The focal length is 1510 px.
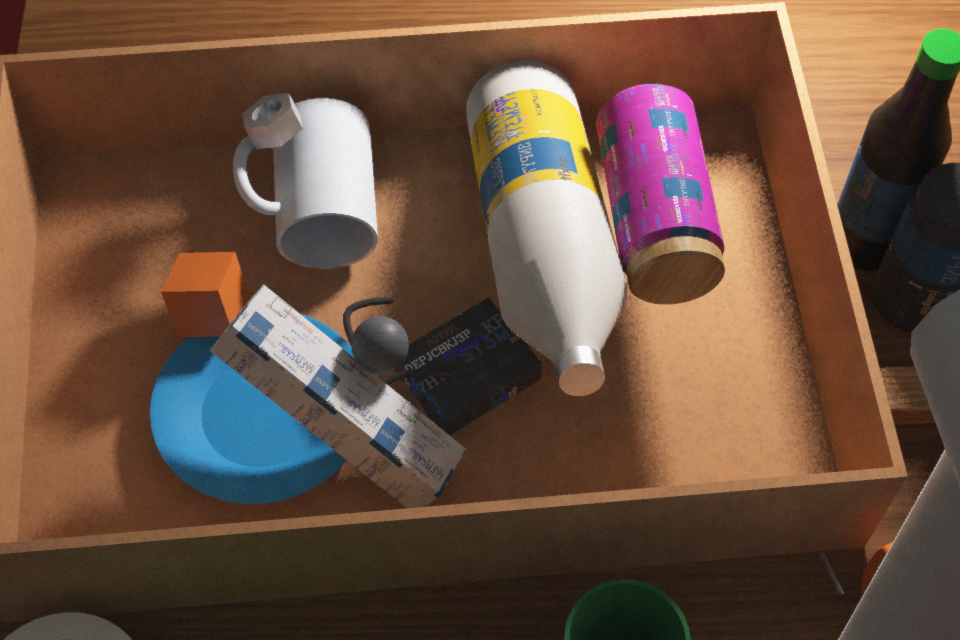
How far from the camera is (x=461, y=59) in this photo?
3.847 ft

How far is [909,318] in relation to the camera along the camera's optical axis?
1132mm

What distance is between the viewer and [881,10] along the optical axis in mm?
1317

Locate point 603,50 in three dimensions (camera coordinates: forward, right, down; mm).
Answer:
(1180, 96, -210)

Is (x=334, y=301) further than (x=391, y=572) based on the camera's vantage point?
Yes

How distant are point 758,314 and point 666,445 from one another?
13.6 cm

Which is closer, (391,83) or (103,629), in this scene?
(103,629)

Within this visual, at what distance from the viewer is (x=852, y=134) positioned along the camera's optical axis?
4.097 feet

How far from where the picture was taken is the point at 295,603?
40.97 inches

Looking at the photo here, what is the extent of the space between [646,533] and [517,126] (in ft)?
1.034

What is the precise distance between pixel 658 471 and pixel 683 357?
97 mm

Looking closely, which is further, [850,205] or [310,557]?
[850,205]

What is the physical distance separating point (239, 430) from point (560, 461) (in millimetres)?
234

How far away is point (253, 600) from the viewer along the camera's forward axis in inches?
40.98

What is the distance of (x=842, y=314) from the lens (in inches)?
41.33

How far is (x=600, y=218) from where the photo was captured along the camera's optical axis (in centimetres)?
104.9

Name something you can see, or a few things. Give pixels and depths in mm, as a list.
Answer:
- block (204, 293): 1087 mm
- bottle (899, 150): 1058 mm

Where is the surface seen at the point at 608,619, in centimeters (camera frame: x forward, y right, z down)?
(99.2, 8.4, 19.7)
